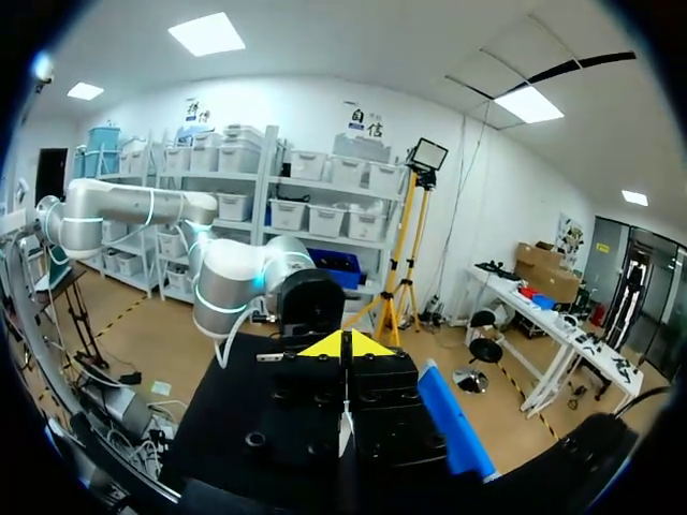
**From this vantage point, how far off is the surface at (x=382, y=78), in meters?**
1.862 meters

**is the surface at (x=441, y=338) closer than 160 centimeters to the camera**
no

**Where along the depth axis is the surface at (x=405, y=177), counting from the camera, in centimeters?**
177.8 centimeters

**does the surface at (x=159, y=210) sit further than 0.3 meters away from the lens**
yes

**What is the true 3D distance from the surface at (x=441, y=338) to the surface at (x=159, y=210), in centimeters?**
263.4 centimeters

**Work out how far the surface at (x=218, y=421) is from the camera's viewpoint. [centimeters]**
37.5 centimeters

